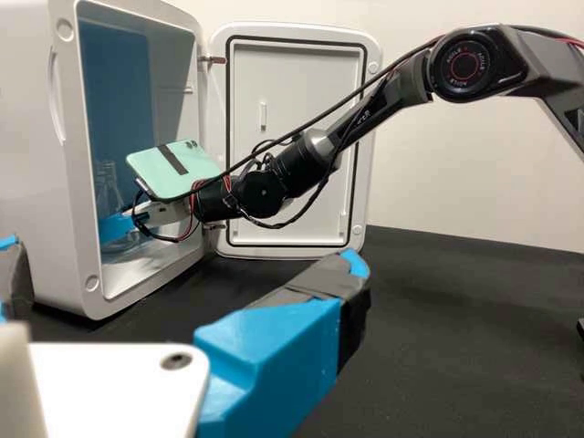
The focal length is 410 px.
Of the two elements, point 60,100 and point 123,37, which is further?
point 123,37

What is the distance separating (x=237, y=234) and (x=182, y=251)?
0.09m

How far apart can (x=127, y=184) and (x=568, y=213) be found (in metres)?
0.77

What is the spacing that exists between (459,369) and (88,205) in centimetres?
42.1

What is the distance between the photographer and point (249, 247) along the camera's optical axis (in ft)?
2.18

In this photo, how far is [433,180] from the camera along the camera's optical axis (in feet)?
2.59

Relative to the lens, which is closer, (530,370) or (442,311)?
(530,370)

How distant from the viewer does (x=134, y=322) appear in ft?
1.58

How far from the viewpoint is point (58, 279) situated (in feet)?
1.46

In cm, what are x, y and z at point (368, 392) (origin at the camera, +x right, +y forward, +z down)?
(7.4, 38.7, 16.3)

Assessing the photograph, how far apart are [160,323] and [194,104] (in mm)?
312

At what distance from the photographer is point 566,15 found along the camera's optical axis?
676mm

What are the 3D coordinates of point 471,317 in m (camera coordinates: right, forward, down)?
(0.232, 0.528, 0.124)

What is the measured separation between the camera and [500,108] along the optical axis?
2.390ft

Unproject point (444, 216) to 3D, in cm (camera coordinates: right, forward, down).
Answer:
(30.4, 80.5, -0.7)

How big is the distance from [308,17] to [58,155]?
1.798ft

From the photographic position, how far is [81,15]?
17.13 inches

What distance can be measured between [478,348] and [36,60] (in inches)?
21.16

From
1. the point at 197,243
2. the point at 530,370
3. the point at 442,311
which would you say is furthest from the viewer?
the point at 197,243

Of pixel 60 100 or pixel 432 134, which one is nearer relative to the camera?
pixel 60 100

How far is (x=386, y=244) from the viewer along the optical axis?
2.502 ft

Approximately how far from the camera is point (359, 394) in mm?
384

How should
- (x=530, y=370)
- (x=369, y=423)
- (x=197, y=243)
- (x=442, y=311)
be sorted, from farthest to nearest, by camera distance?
(x=197, y=243) → (x=442, y=311) → (x=530, y=370) → (x=369, y=423)
